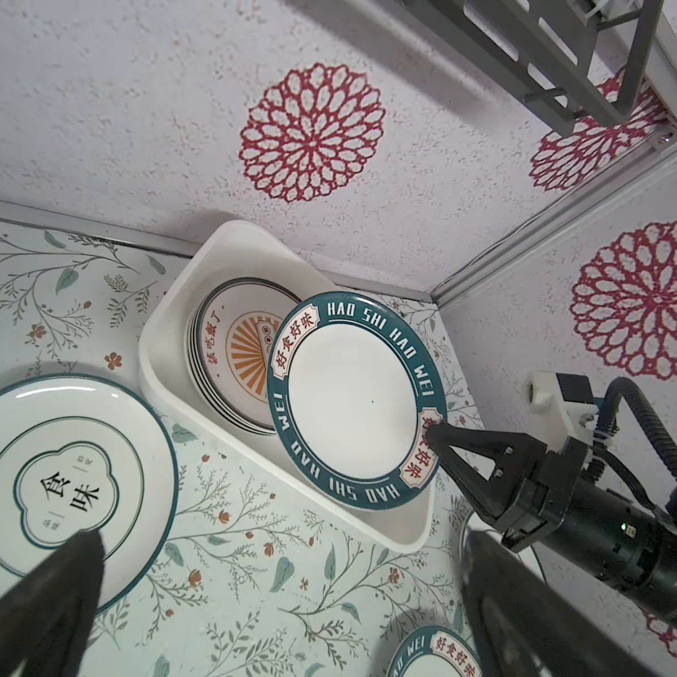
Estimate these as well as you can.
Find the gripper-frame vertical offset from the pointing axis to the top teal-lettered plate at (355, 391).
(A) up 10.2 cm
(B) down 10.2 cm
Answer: B
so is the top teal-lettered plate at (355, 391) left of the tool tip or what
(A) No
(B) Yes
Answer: A
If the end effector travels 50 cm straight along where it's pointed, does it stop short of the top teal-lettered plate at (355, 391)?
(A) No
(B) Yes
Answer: A
